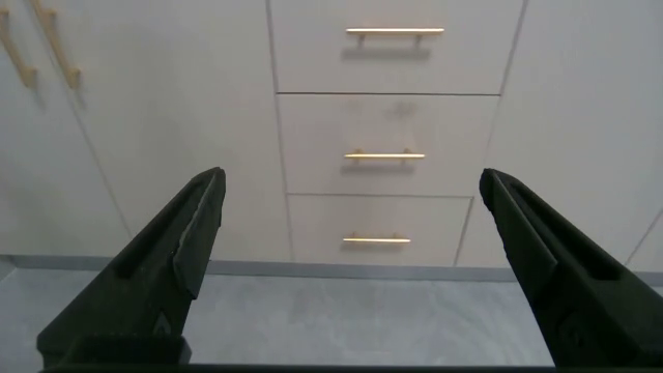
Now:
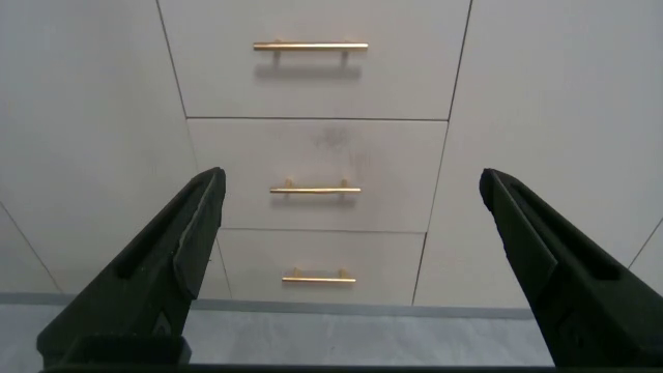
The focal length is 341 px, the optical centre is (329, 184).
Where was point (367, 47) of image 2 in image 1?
[441, 31]
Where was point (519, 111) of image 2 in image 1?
[561, 86]
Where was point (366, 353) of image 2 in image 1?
[412, 311]
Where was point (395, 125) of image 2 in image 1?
[455, 99]
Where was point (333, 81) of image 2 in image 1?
[407, 61]
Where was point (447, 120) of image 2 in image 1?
[499, 95]
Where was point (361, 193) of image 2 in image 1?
[421, 159]
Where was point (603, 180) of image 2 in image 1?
[629, 147]
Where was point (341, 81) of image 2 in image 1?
[414, 60]
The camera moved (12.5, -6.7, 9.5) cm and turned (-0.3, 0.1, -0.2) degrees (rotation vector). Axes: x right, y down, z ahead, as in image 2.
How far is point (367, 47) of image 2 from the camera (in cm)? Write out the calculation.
Same point in image 1: (441, 31)
Lens distortion: small
Without the rotation = (441, 31) rotated by (0.3, -0.1, 0.2) degrees = (441, 29)
Parallax in x = 441 - 367 = 74 px
Pixels from centre = 441 - 329 = 112 px
Depth = (focal length * move right - pixels from centre * move ahead) / parallax = (341 * 12.5 - 112 * 9.5) / 74 = (4262.5 - 1064) / 74 = 3198.5 / 74 = 43.2 cm
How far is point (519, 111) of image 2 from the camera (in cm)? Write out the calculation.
Same point in image 1: (561, 86)
Lens distortion: small
Without the rotation = (561, 86) rotated by (0.3, -0.1, 0.2) degrees = (561, 85)
Parallax in x = 561 - 519 = 42 px
Pixels from centre = 561 - 329 = 232 px
Depth = (focal length * move right - pixels from centre * move ahead) / parallax = (341 * 12.5 - 232 * 9.5) / 42 = (4262.5 - 2204) / 42 = 2058.5 / 42 = 49.0 cm
